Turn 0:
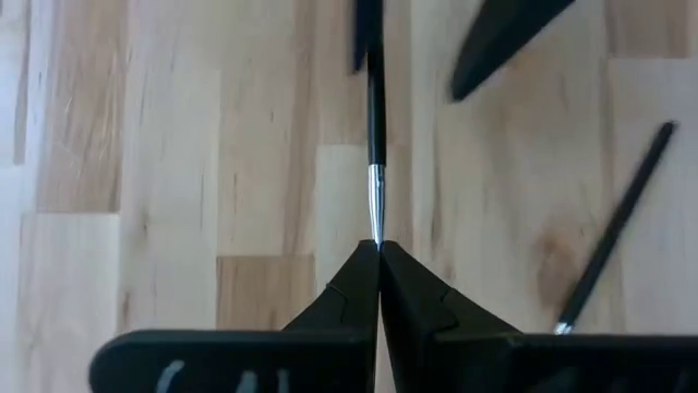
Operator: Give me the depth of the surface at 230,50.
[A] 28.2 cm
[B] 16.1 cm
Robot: B
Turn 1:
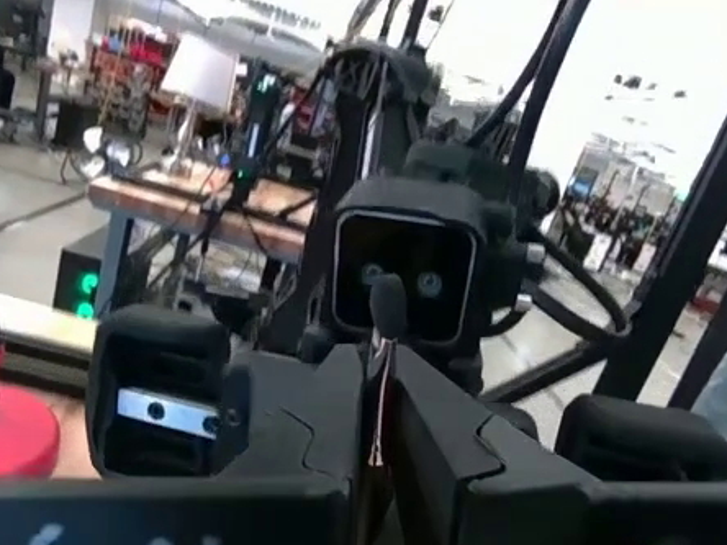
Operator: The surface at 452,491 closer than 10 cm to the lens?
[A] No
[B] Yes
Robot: B
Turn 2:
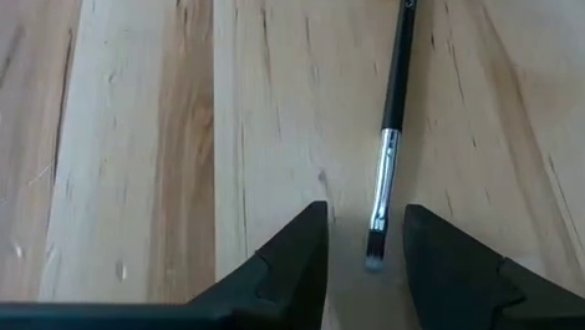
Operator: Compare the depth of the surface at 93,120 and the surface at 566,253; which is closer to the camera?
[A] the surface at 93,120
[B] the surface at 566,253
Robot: B
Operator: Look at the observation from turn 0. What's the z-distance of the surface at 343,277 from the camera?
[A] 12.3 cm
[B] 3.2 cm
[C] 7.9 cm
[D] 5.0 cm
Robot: C
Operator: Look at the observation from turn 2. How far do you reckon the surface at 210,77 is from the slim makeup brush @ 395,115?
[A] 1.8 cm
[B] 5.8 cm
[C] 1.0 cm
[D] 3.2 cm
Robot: B
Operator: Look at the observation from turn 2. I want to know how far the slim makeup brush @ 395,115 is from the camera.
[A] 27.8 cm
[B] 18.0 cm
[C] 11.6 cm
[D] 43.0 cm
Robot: C
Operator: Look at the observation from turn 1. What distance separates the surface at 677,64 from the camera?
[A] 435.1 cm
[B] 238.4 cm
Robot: A
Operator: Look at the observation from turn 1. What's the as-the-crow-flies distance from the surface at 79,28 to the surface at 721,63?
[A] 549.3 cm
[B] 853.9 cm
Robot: A
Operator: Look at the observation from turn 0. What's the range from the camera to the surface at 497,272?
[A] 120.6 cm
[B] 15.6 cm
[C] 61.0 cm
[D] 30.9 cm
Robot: B
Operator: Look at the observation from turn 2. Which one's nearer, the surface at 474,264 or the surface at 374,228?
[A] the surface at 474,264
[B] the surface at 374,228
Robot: A
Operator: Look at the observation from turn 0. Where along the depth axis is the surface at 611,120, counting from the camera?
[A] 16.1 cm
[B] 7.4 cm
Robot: A
